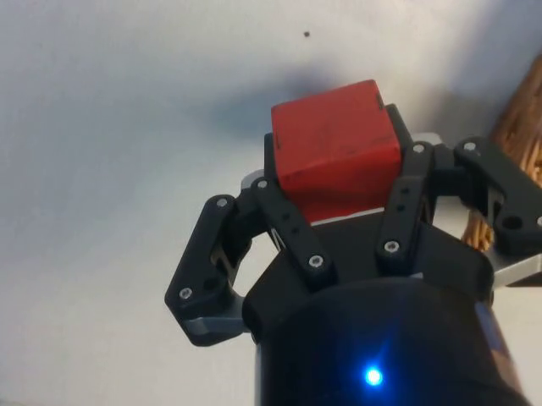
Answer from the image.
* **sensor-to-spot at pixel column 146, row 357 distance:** 454 mm
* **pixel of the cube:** column 334, row 139
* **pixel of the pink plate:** not found
